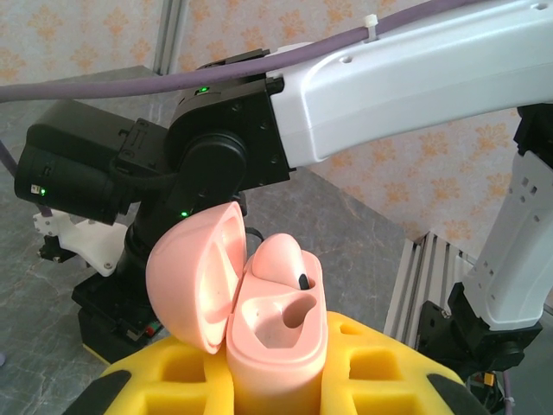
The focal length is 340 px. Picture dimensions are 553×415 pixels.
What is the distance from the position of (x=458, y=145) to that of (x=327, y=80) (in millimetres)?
558

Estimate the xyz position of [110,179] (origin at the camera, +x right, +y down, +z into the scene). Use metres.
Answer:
(-0.099, -0.018, 0.208)

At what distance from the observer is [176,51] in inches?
31.69

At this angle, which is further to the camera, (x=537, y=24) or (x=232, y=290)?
(x=537, y=24)

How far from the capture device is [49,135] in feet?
0.63

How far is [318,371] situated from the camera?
6.2 cm

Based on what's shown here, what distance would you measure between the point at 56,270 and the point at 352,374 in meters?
0.39

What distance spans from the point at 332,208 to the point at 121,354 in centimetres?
45.8

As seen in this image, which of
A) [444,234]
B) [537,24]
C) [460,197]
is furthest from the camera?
[444,234]

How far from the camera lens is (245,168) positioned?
0.18 m

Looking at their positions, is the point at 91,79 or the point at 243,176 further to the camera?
the point at 91,79

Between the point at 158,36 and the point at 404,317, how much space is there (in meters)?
0.78

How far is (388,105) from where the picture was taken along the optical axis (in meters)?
0.18

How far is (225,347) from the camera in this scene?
0.226 ft

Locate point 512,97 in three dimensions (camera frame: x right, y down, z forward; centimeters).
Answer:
(13.0, -6.0, 18.3)

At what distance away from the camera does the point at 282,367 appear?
0.194ft

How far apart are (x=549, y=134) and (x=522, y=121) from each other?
2.6 cm

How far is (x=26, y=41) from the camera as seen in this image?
1.793ft

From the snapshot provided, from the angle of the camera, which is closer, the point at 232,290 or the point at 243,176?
the point at 232,290

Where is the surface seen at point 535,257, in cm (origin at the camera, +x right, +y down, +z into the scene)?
(22.3, 4.2, 28.6)

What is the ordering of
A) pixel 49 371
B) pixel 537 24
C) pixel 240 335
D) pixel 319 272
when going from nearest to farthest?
pixel 240 335
pixel 319 272
pixel 537 24
pixel 49 371

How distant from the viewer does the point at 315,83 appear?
172 mm

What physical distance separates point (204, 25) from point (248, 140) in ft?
2.28
